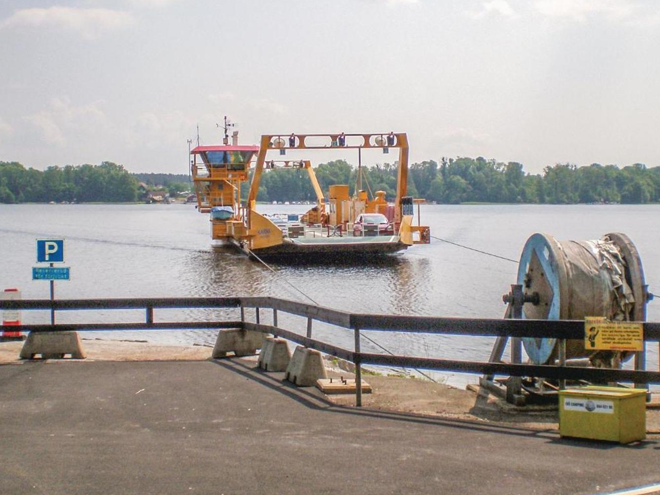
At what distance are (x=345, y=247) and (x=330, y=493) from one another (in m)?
43.4

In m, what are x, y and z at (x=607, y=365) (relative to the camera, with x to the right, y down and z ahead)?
(3.46, 1.47, 10.50)

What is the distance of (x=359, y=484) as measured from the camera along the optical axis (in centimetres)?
661

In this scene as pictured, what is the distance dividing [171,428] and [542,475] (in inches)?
144

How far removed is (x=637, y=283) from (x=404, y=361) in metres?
3.25

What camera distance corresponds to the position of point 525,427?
8641 mm

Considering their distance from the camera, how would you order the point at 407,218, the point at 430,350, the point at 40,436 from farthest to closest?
1. the point at 407,218
2. the point at 430,350
3. the point at 40,436

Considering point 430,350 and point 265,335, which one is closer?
point 265,335

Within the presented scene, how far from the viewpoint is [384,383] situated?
1183cm

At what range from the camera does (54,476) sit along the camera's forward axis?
22.3ft

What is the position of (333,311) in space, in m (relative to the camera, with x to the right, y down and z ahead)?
(0.04, 0.77, 10.09)

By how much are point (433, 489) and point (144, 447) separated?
9.07 ft

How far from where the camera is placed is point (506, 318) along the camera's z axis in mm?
10276

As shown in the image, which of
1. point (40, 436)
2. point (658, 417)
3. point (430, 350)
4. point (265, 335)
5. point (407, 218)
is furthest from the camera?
point (407, 218)

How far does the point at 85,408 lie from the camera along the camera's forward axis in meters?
9.25

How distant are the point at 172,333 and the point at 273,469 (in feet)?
61.4

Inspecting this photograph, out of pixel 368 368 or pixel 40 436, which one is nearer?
pixel 40 436

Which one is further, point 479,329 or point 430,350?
point 430,350

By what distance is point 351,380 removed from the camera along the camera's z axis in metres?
10.9

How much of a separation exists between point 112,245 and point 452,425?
7235 centimetres

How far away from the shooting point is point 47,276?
15.0 m

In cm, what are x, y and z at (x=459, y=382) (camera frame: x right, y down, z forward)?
(247, 258, 1609)

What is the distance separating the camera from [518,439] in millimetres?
8044
